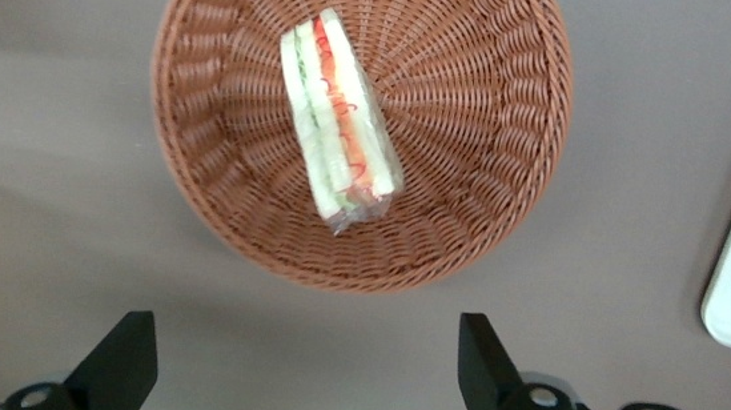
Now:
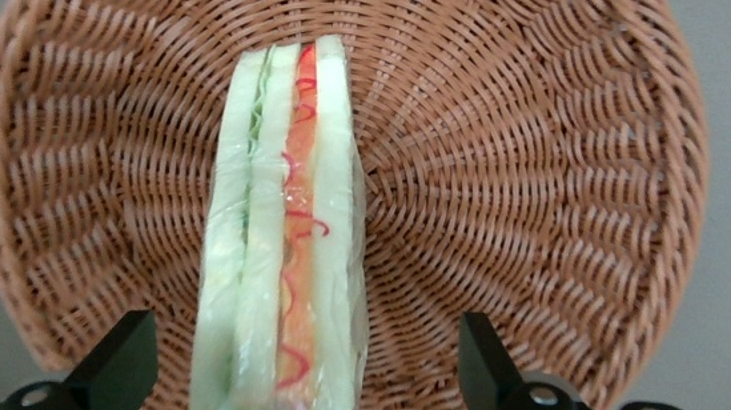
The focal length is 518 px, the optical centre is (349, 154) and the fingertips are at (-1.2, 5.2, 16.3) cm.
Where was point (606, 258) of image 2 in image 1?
[523, 135]
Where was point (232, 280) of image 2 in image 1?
[316, 143]
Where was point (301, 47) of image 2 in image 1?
[312, 21]
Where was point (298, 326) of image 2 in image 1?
[355, 152]
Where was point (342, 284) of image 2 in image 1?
[370, 128]
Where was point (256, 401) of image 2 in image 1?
[346, 188]
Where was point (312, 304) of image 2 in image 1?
[358, 140]
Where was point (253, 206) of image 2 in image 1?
[315, 108]
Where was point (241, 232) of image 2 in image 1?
[313, 122]
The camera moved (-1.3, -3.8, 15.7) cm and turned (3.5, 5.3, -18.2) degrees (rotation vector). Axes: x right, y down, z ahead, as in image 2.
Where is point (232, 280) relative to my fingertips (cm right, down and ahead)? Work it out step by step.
Same point in image 1: (316, 143)
Lens distortion: small
With the camera's turn undone = (316, 143) rotated by (-3.5, -5.3, 18.2) degrees = (268, 157)
Disparity in y = 157 - 280 = -123 px
Pixels from centre = 157 - 154 = 3 px
Depth = (focal length × move down - pixels from centre × move ahead) / disparity = (518 × (-3.8) - 3 × 15.7) / (-123) = (-1968.4 - 47.1) / (-123) = -2015.5 / (-123) = 16.4 cm
Right of the camera = (x - centre x) × depth / focal length = (232 - 349) × 16.4 / 518 = -3.7 cm
Down from the camera = (y - centre y) × depth / focal length = (280 - 154) × 16.4 / 518 = 4.0 cm
Offset = (right, down, depth) - fingertips = (-3.7, 4.0, 16.4) - (-1.2, 5.2, 16.3) = (-2.5, -1.2, 0.1) cm
Would the fingertips close on that exact spot? maybe
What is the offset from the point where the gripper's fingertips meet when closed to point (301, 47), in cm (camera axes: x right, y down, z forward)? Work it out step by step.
Same point in image 1: (312, 21)
Lens distortion: small
With the camera's turn undone = (312, 21) rotated by (-3.5, -5.3, 18.2) degrees = (303, 41)
Disparity in y = 41 - 47 = -6 px, too small to triangulate
Depth ≈ 21.4 cm
Right of the camera = (x - centre x) × depth / focal length = (301 - 349) × 21.4 / 518 = -2.0 cm
Down from the camera = (y - centre y) × depth / focal length = (47 - 154) × 21.4 / 518 = -4.4 cm
Offset = (right, down, depth) - fingertips = (-2.0, -4.4, 21.4) - (-1.2, 5.2, 16.3) = (-0.8, -9.6, 5.1) cm
Would the fingertips close on that exact spot? no
